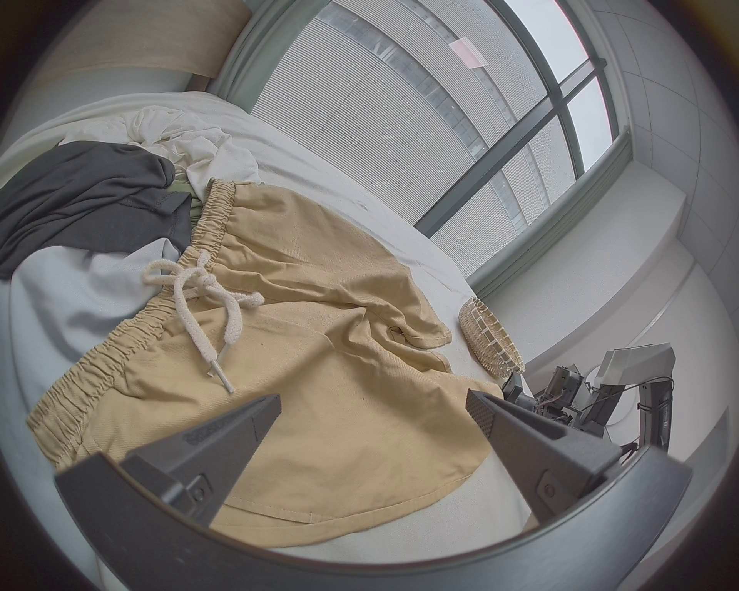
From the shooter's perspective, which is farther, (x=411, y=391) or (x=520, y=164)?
(x=520, y=164)

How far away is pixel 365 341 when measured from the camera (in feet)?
0.710

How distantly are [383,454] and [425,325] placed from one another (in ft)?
0.781

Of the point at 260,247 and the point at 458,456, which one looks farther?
the point at 458,456

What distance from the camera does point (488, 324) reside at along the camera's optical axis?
641mm

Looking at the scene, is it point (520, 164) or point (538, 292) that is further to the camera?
point (538, 292)

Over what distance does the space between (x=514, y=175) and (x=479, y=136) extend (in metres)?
0.395

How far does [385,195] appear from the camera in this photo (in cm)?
121.2

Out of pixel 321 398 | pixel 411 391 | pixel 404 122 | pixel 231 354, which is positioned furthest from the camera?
pixel 404 122

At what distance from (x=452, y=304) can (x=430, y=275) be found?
0.130 metres

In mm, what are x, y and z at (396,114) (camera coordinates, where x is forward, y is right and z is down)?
(876, 155, -1024)

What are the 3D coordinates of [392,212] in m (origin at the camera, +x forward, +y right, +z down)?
(1.056, 0.129, -0.463)

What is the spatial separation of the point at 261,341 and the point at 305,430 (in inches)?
3.29

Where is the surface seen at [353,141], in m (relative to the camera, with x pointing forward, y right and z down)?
(0.943, -0.083, -0.869)

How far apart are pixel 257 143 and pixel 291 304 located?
0.573 metres

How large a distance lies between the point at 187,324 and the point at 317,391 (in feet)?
0.403

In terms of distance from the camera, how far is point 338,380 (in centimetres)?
19.4

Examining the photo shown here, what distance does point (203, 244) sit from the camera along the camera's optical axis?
0.491ft

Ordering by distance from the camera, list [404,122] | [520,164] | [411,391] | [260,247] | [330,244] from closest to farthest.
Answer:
[260,247], [411,391], [330,244], [404,122], [520,164]

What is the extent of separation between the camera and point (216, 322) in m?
0.109

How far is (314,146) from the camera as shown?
910mm

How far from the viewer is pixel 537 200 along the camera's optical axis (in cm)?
127.5

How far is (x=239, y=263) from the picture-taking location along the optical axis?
0.545 ft
